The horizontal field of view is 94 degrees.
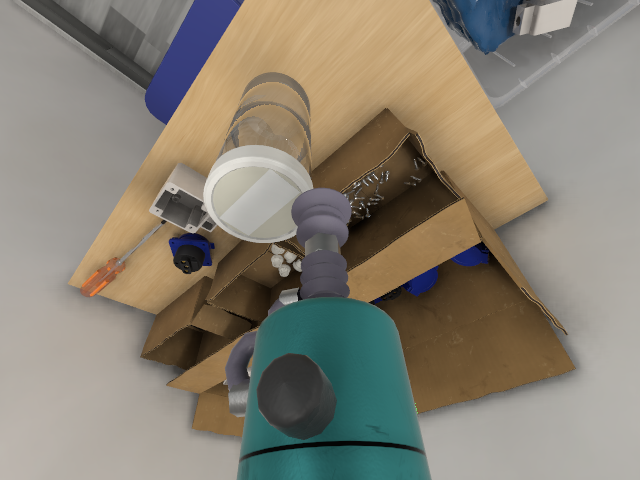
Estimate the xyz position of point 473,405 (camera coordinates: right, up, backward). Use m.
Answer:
(0.177, -0.191, -0.345)

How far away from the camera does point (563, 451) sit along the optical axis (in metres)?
0.276

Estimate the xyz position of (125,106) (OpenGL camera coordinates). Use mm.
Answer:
(-523, 359, -805)

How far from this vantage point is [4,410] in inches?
14.87

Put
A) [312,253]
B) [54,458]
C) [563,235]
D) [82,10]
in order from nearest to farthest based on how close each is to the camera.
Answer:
[312,253]
[563,235]
[54,458]
[82,10]

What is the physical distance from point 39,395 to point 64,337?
0.266ft

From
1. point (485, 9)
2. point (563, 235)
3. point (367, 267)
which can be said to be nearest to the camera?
point (367, 267)

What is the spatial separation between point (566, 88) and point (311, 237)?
1.847 ft

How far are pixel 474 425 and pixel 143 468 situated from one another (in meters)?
0.465

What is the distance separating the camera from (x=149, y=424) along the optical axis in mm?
475

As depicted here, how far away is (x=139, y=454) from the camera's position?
44.7cm

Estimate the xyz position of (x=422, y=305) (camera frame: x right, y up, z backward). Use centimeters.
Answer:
(15.3, -9.7, -44.5)

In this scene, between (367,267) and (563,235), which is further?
(563,235)

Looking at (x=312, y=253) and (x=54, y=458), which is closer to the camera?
(x=312, y=253)

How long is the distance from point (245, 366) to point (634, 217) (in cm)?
43.2

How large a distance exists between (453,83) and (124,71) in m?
0.958

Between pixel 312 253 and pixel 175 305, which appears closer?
pixel 312 253

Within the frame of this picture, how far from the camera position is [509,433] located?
310 millimetres

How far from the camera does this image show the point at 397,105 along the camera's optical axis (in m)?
0.296

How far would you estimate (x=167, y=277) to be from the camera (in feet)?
1.566

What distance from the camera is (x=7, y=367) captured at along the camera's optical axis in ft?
1.309

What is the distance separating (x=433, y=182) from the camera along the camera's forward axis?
343 millimetres

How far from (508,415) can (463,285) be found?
0.513 ft
